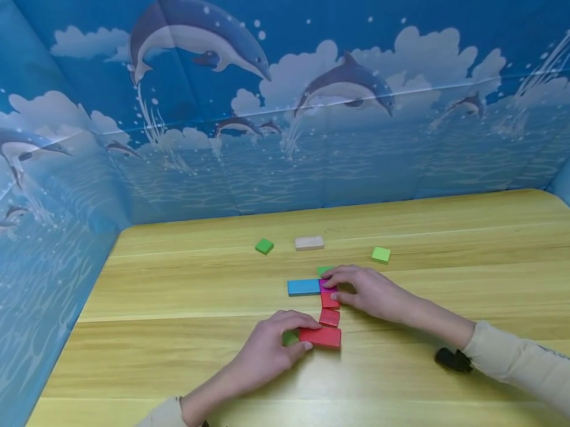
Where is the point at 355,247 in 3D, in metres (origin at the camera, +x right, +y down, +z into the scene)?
(0.144, 0.077, 0.596)

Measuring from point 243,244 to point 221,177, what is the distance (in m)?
0.177

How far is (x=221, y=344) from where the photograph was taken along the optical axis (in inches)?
19.17

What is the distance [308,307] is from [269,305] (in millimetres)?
71

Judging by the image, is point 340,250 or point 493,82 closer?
point 493,82

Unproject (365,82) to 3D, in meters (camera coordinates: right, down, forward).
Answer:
(0.115, -0.210, 0.419)

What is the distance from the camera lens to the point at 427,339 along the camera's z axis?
1.525 ft

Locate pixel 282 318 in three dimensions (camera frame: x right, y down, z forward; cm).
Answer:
(-0.5, 16.8, 40.7)

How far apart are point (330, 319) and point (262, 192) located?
30.9 centimetres

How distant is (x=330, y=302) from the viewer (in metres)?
0.511

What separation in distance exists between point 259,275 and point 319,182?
0.827 ft

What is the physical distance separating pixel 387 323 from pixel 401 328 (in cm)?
2.1

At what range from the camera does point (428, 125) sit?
1.620 ft

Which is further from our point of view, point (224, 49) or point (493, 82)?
point (493, 82)

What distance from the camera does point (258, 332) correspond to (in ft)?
1.302

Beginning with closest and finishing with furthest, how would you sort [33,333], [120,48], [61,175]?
[120,48], [33,333], [61,175]

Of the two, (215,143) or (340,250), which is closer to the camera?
(215,143)

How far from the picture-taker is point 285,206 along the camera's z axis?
2.233 feet

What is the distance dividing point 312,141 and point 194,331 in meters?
0.439

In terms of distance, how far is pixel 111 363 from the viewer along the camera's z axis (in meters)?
0.480

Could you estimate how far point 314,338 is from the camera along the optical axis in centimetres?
43.4

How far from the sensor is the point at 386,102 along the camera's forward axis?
0.449 meters

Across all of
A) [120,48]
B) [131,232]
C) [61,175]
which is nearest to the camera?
[120,48]
